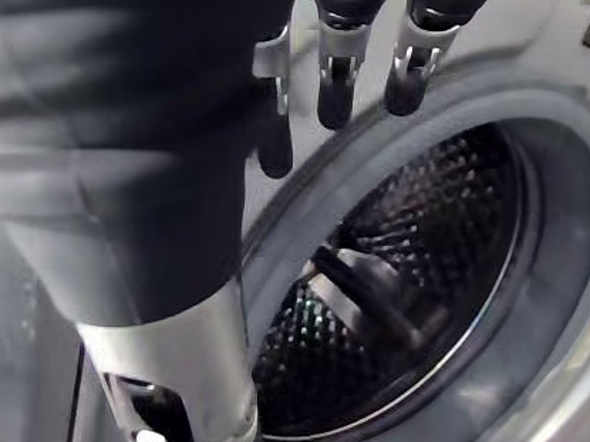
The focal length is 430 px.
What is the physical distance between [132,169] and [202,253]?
1.5 centimetres

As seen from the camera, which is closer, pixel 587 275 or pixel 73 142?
pixel 73 142

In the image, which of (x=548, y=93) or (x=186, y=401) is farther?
(x=548, y=93)

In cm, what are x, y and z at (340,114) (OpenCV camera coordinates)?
(2.0, -4.7, 18.9)

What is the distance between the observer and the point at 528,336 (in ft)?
1.30

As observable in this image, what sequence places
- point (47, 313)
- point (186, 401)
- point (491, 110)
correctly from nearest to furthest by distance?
point (186, 401)
point (47, 313)
point (491, 110)

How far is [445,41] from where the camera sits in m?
0.14

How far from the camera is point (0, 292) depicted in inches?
5.51

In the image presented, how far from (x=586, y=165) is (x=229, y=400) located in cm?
30.4

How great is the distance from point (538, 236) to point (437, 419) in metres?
0.19

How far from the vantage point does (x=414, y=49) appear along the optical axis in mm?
139

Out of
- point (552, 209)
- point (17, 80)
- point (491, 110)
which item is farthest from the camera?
point (552, 209)

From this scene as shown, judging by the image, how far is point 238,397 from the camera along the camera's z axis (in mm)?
68

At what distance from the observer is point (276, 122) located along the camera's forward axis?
15.5 cm

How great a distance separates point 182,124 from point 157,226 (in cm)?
1.2

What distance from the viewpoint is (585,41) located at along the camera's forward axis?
0.23 meters

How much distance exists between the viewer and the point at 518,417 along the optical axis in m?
0.41

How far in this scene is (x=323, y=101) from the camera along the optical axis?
0.601 ft

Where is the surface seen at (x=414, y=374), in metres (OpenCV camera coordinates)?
(0.111, 0.143, 0.412)

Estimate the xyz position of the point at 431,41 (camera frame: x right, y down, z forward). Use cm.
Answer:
(4.2, -5.6, 13.5)

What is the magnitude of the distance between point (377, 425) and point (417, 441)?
3.7 cm

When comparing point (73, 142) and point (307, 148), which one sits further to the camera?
point (307, 148)

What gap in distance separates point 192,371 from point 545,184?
34.7cm
